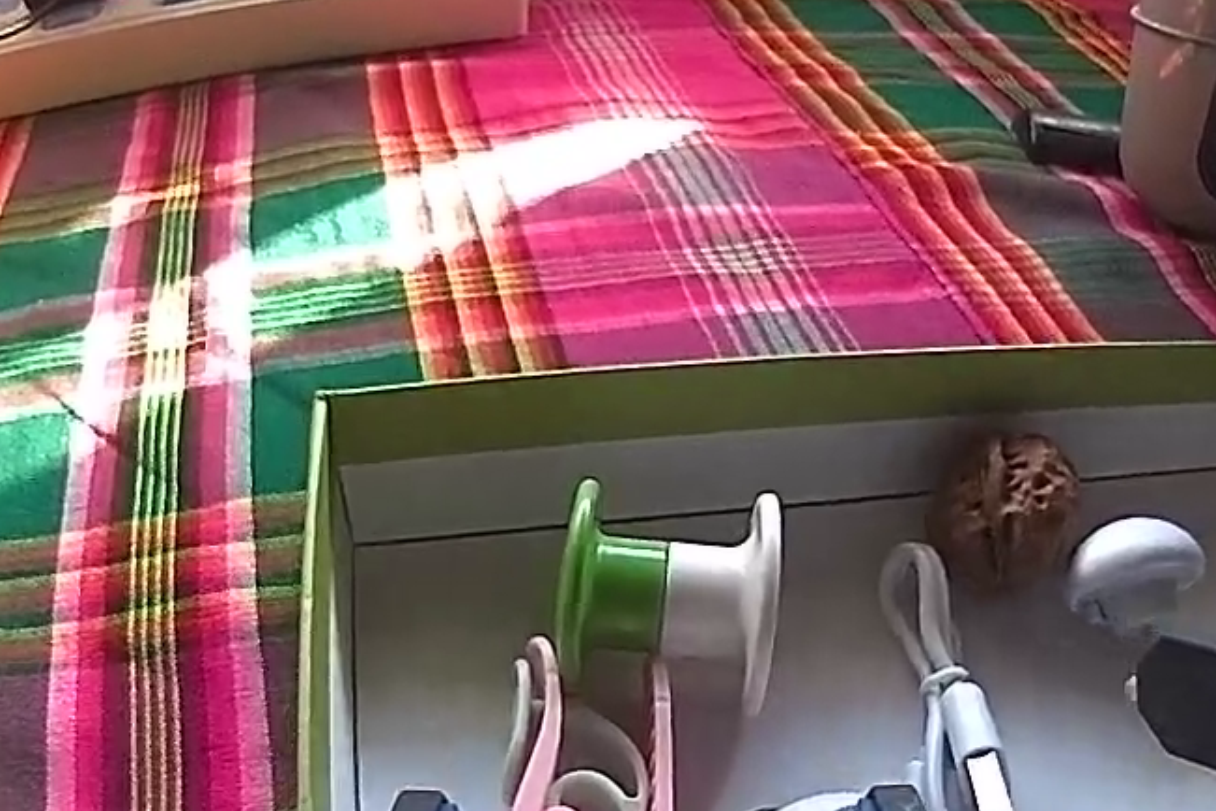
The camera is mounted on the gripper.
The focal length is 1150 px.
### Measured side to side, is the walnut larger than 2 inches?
No.

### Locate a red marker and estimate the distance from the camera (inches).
I don't see a red marker.

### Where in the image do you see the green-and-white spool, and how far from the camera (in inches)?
<673, 587>, 7 inches

